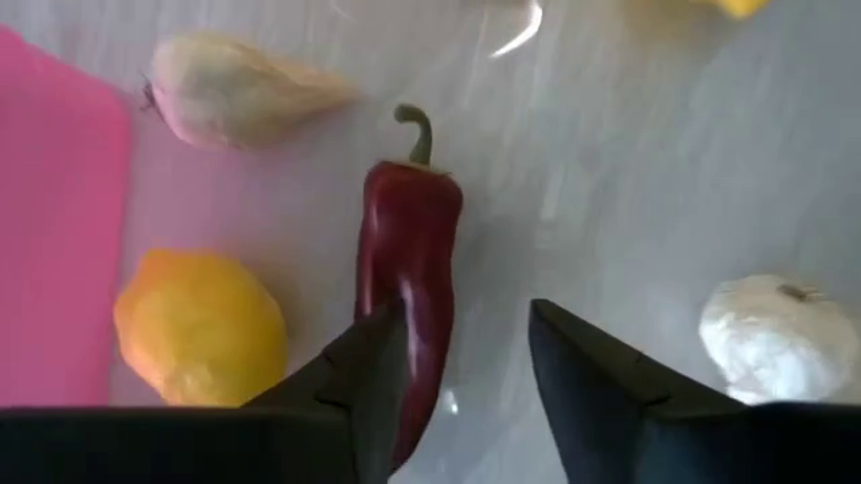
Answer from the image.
Q1. Should I advise someone starting from the garlic bulb to search to the right in the image for the dark red chili at (x=408, y=269)?
Options: no | yes
A1. yes

Q2. To touch the dark red chili at (x=408, y=269) and then the garlic bulb, should the gripper travel to the left or right?
Options: left | right
A2. left

Q3. Is the lemon lost if only the left half of the frame is kept?
Options: no | yes
A3. no

